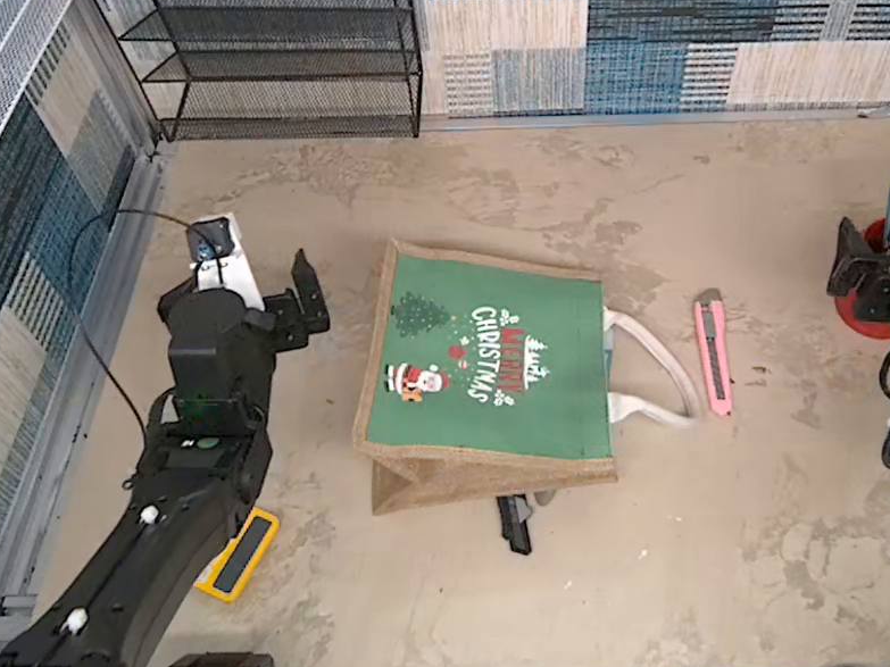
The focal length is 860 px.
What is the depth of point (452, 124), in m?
1.265
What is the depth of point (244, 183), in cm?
117.2
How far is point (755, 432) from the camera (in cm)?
93.6
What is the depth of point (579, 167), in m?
1.179
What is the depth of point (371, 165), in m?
1.179
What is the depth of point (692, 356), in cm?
99.9
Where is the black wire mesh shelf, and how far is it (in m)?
(211, 5), 1.130 m
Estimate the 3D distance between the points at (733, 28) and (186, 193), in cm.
77.3
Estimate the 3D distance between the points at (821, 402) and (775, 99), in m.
0.485
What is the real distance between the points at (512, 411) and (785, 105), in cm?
67.1
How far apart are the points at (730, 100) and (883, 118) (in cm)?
22.5
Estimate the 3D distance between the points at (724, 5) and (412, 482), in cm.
71.7
